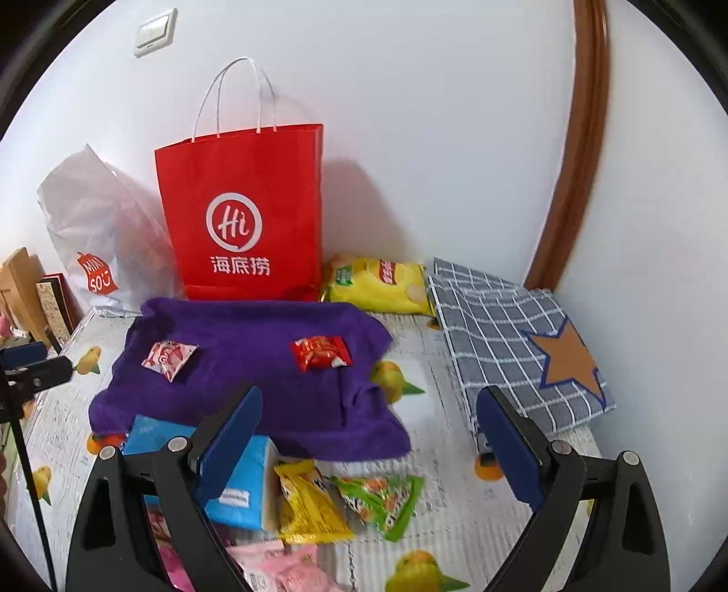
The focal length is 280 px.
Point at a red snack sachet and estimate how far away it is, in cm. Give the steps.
Location: (314, 352)
Endpoints: (294, 356), (347, 348)
Apparent span = √((347 - 294)² + (356 - 348)²) = 54 px
True span ≈ 6.7 cm
Distance from the camera = focal length × true span / apparent span = 280 × 6.7 / 54 = 34.7 cm
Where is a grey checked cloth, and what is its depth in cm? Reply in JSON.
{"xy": [486, 315], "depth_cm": 43.8}
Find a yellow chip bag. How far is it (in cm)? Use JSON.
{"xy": [375, 284], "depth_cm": 43.4}
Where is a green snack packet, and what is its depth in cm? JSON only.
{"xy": [382, 502], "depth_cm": 19.5}
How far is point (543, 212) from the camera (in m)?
0.474
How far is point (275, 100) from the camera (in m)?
0.324
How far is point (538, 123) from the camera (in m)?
0.360
